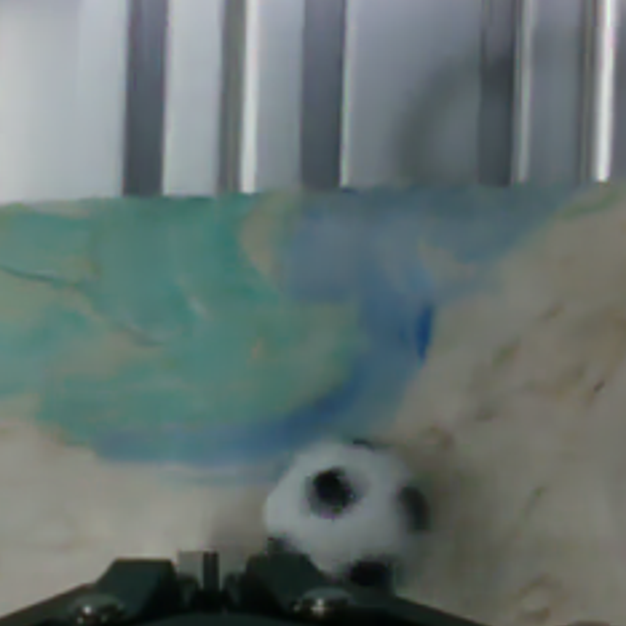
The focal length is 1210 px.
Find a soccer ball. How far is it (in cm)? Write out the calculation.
Pixel: (346, 501)
Endpoints: (281, 479), (421, 538)
Apparent size = √((421 − 281)² + (538 − 479)²) = 152 px
Real size ≈ 3.3 cm
Depth = focal length × real size ÷ apparent size = 1210 × 3.3 ÷ 152 = 26.3 cm
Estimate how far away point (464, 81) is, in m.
0.261
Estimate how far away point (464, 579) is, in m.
0.260
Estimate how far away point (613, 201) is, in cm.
26.0
